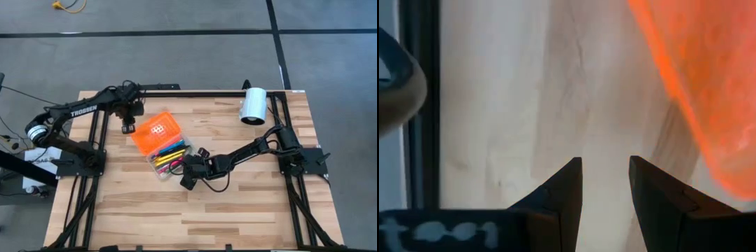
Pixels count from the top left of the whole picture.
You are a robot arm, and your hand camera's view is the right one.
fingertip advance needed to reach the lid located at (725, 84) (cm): 5.9
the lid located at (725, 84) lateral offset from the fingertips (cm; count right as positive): 8.4
